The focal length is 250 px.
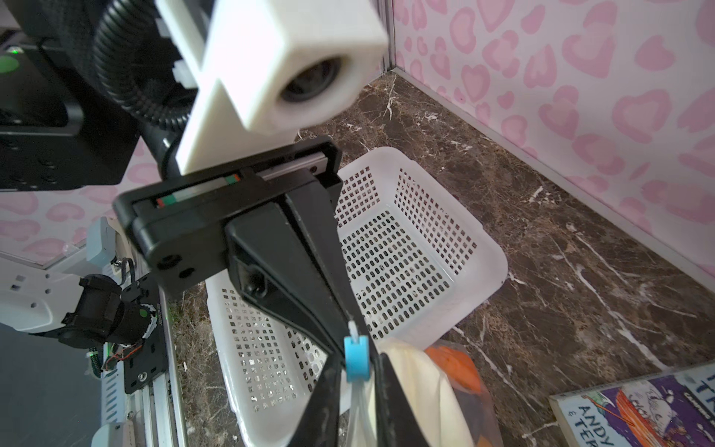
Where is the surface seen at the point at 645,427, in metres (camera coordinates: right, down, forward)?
(0.305, 0.199, 0.262)

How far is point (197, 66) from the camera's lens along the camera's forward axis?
0.204ft

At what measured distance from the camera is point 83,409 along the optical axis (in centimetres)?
41.9

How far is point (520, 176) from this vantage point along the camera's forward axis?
1.494 feet

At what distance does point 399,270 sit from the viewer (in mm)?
417

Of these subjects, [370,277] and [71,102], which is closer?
[71,102]

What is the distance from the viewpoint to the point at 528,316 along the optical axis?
351 mm

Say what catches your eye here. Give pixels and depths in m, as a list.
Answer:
- blue slider [356,361]: 0.093 m

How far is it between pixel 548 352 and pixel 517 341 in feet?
0.117

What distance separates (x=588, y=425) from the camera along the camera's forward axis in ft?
0.894

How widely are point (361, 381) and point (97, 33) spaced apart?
145 millimetres

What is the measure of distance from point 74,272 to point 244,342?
22.20 inches

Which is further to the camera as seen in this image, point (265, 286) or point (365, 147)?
point (365, 147)

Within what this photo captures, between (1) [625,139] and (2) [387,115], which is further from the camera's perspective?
(2) [387,115]

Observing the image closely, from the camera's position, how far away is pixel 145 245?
0.083 m

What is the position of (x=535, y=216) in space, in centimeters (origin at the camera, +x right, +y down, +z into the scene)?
(29.8, -1.2, 41.4)

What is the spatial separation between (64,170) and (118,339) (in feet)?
1.363

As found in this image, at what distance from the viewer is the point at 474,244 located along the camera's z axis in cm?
32.6
